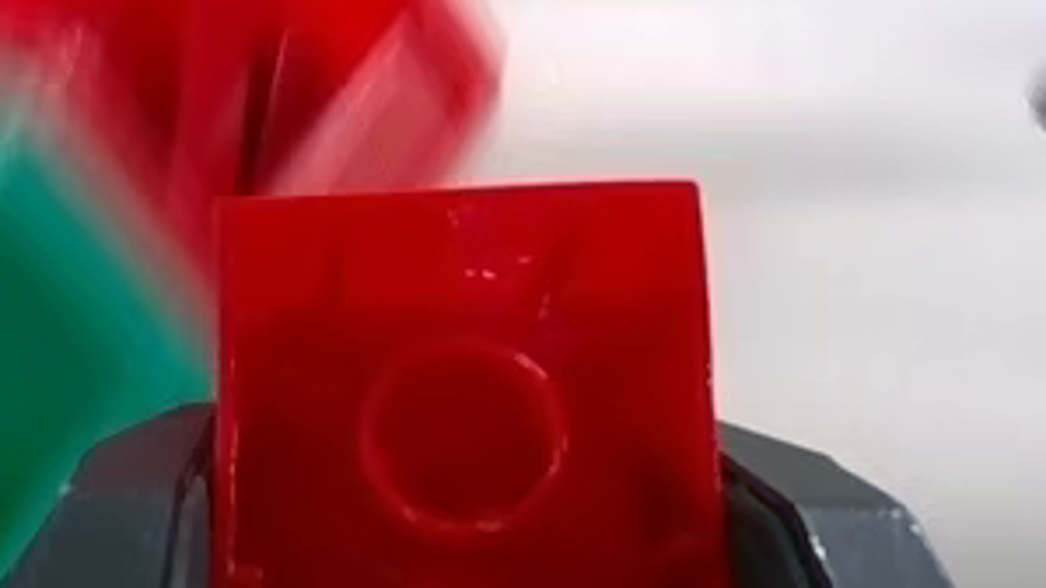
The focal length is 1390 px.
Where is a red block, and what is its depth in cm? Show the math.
Pixel: (460, 442)
Edges: (219, 457), (715, 424)
Apparent size = sqrt((715 - 219)**2 + (457 - 424)**2) = 497 px
Real size ~ 3.3 cm
Depth = focal length * real size / apparent size = 1390 * 3.3 / 497 = 9.2 cm
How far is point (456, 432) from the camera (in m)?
0.093
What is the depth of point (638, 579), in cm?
8.9
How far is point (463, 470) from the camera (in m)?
0.092
